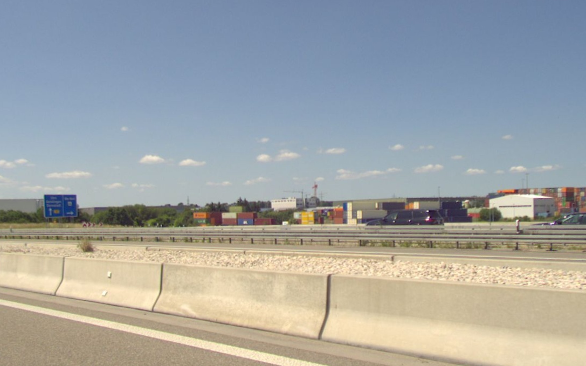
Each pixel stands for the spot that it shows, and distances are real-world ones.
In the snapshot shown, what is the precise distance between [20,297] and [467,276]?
30.3 ft

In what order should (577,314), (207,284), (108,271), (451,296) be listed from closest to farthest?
(577,314)
(451,296)
(207,284)
(108,271)

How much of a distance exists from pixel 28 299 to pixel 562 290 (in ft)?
32.3

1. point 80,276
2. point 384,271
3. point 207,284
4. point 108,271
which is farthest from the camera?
point 80,276

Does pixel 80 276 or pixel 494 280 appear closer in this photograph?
pixel 494 280

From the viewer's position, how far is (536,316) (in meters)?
5.17

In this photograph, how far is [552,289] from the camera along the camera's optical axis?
5.15 m

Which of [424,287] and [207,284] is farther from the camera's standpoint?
[207,284]

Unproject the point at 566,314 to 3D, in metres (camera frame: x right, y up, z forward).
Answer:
(2.55, -1.20, 5.05)

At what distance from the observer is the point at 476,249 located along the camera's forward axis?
24346mm

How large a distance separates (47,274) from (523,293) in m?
10.0

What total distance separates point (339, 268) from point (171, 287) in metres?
2.85

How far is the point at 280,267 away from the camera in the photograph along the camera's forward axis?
8439 mm

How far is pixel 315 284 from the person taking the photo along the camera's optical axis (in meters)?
6.92

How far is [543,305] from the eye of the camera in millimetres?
5182

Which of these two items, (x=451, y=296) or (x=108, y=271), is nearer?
(x=451, y=296)

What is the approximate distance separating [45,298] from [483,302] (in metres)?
9.06

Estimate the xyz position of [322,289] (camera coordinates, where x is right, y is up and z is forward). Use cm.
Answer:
(37, -133, 684)

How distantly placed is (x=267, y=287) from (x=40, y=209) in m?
79.2

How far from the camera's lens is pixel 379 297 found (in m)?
6.33

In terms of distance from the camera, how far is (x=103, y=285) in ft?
33.0

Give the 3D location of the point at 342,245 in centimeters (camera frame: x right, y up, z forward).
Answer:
(281, -350, 3064)

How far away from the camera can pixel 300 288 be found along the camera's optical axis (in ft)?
23.2
